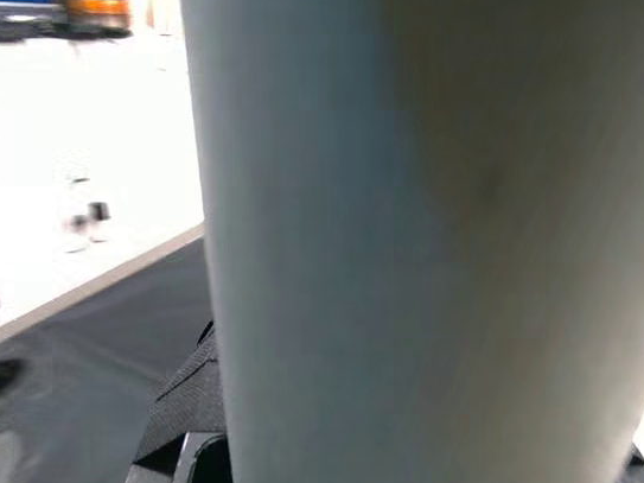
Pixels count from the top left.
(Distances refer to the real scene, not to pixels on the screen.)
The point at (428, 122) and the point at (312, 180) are 1.1 cm apart.
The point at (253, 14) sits 4.0 cm from the camera.
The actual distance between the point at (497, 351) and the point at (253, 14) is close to 3.8 cm.
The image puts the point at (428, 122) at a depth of 3.9 cm.
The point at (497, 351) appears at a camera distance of 4.6 cm.
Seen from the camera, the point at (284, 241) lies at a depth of 4.7 cm.
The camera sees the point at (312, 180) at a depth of 4.3 cm.
